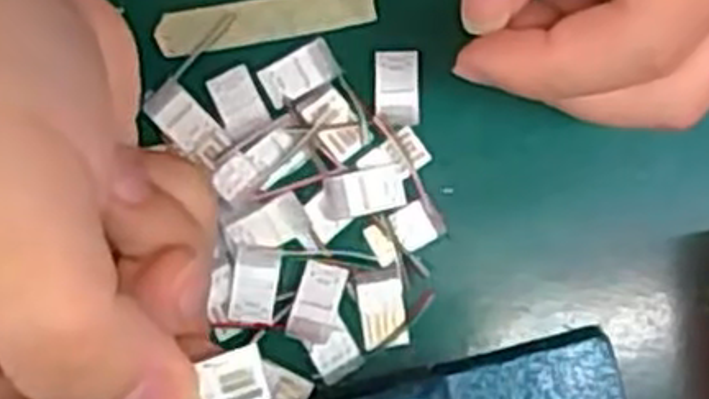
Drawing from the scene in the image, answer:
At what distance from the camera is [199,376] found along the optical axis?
222mm

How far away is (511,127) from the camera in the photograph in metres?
0.293

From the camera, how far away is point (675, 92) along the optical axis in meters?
0.233

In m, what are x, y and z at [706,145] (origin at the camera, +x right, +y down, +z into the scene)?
(0.095, -0.014, 0.282)

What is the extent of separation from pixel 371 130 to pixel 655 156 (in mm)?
77

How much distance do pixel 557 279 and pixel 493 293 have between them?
1.8 centimetres

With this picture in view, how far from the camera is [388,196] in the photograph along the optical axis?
0.957 ft

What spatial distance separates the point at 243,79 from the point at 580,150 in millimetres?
94

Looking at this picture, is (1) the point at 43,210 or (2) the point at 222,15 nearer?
(1) the point at 43,210

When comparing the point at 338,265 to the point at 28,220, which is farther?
the point at 338,265

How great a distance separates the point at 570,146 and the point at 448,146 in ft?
0.109

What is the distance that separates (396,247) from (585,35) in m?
0.094

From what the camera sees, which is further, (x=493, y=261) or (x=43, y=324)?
(x=493, y=261)

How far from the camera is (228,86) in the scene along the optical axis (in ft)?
0.993

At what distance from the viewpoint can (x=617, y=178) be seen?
11.21 inches

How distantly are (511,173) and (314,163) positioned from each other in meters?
0.053

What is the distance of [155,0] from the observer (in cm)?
31.0

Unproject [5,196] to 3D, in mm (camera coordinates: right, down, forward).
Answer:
(-60, -1, 203)

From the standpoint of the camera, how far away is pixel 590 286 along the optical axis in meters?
0.289

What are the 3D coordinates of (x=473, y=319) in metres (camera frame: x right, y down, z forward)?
(0.032, 0.032, 0.292)

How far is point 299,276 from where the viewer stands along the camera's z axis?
0.297 metres
